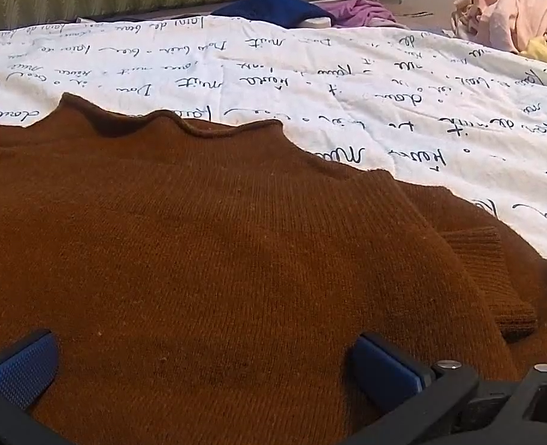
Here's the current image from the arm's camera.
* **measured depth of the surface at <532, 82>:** 0.47m
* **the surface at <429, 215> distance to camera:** 0.22m
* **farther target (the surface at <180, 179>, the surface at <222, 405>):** The surface at <180, 179>
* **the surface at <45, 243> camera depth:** 0.17m
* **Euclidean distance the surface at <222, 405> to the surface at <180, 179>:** 0.14m
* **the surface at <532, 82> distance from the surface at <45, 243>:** 0.55m
